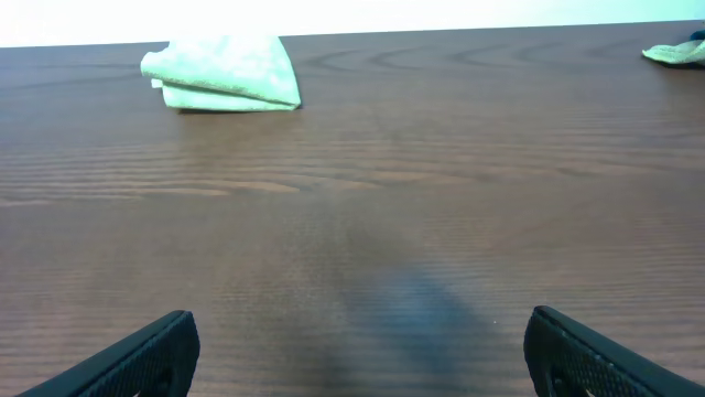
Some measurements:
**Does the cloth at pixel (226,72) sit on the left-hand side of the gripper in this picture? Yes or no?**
yes

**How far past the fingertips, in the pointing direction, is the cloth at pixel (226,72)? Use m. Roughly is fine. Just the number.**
0.32

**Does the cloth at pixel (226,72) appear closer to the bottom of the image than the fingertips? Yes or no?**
no

